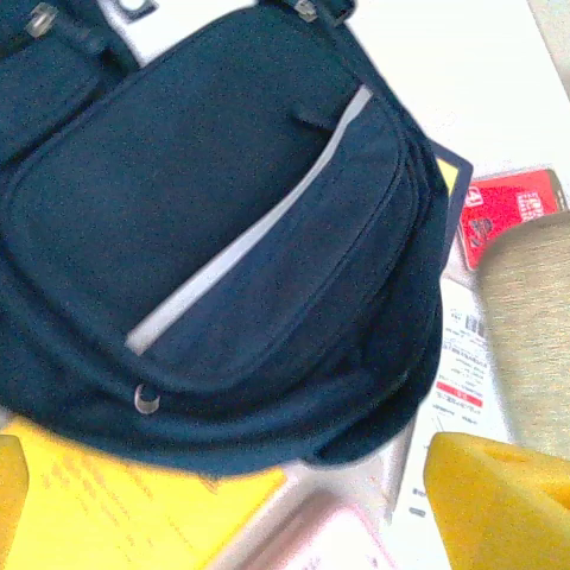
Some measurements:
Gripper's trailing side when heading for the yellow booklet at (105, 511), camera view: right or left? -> Right.
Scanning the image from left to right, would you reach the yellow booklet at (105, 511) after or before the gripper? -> Before.
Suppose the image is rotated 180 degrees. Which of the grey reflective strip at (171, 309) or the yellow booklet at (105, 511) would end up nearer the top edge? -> The yellow booklet.
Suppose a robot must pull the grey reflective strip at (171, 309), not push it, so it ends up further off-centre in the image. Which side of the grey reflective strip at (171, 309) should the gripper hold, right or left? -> Left.
